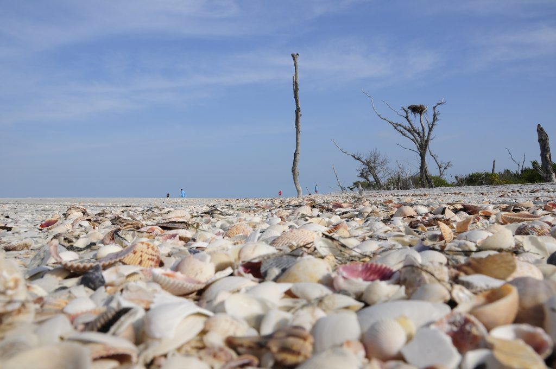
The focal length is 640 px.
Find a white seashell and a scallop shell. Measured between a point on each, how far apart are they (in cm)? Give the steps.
White seashell: pixel (404, 309), depth ≈ 46.3 cm
Scallop shell: pixel (526, 336), depth ≈ 43.1 cm
Gap in the image plane ≈ 7.7 cm
Depth gap = 46.3 − 43.1 = 3.2 cm
Total distance = √(gap in the image plane² + depth gap²) = √(7.7² + 3.2²) = 8.3 cm
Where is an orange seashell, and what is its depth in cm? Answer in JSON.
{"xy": [294, 239], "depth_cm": 72.8}
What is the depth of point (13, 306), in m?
0.459
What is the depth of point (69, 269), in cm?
62.2
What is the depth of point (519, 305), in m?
0.463
